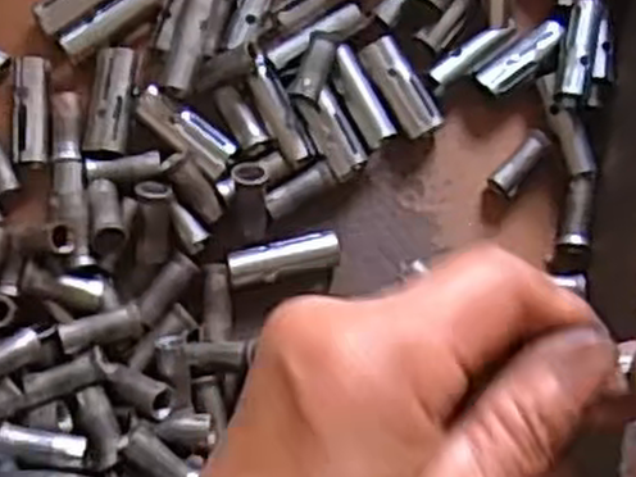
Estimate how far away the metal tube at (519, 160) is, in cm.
35.3
